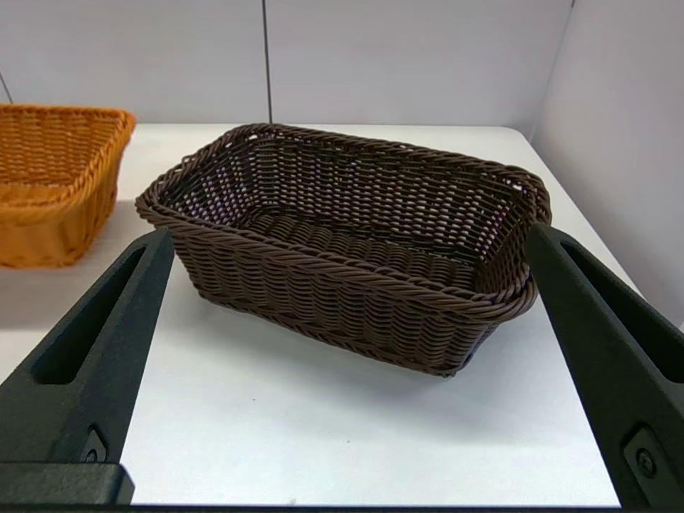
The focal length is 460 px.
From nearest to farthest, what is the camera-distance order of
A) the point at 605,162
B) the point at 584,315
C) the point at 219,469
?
the point at 584,315 < the point at 219,469 < the point at 605,162

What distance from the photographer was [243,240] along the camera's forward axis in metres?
0.283

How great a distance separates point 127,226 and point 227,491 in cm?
28.5

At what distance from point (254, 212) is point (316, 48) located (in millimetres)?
259

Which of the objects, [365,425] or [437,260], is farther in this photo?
[437,260]

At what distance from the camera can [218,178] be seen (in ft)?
1.306

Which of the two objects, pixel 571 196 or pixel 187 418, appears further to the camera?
pixel 571 196

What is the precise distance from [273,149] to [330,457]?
0.923ft

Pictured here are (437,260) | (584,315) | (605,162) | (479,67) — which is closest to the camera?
(584,315)

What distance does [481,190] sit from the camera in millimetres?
376

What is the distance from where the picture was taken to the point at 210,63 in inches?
22.87

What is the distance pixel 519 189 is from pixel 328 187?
0.161m

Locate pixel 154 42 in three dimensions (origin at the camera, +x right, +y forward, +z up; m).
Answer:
(-0.236, 0.562, 0.270)

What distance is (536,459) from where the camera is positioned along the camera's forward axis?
0.270 m

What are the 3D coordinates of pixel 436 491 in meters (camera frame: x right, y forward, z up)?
(0.051, 0.253, -0.128)

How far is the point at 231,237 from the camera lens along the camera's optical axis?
0.285m

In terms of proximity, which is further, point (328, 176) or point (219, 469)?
point (328, 176)

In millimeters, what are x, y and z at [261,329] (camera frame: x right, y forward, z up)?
(-60, 338, -54)

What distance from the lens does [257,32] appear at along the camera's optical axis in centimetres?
55.9

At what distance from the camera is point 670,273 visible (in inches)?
15.80

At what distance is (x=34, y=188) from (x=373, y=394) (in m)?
0.414

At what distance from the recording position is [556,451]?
0.275 metres

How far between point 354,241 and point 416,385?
0.153 meters
